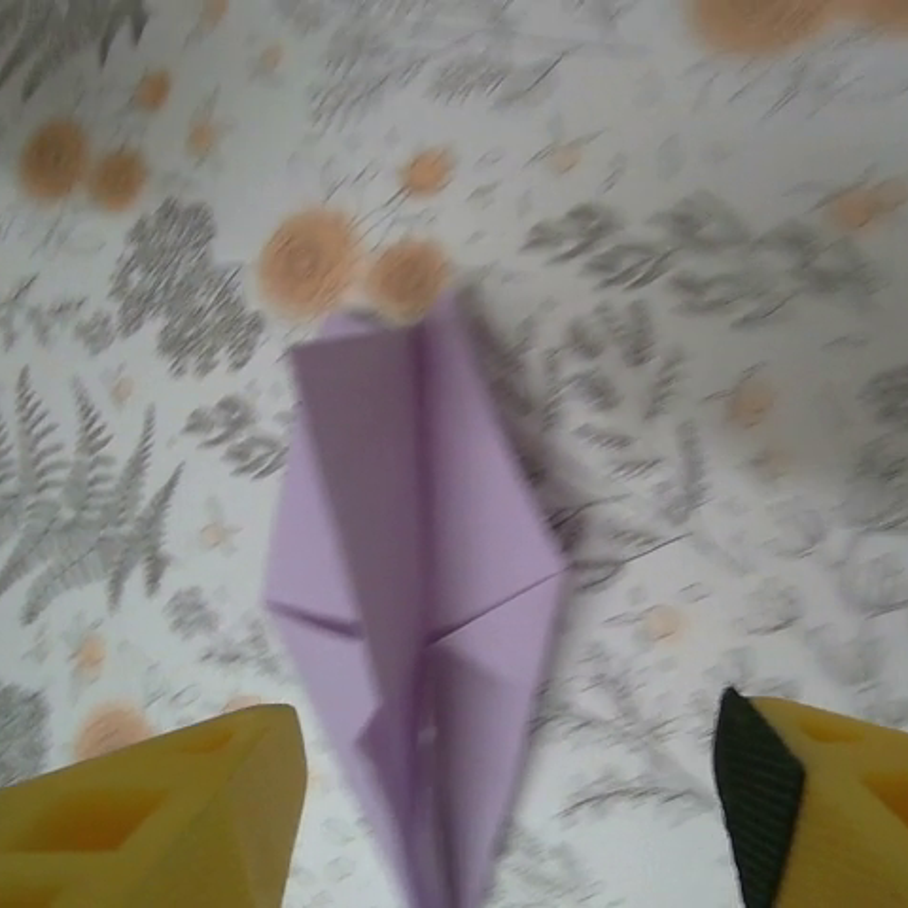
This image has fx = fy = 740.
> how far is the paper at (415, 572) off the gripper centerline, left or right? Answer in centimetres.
Left: 2.8cm.
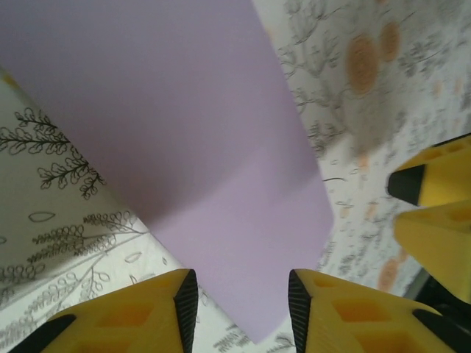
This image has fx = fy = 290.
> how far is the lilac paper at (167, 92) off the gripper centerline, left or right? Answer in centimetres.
Left: 3.0cm.
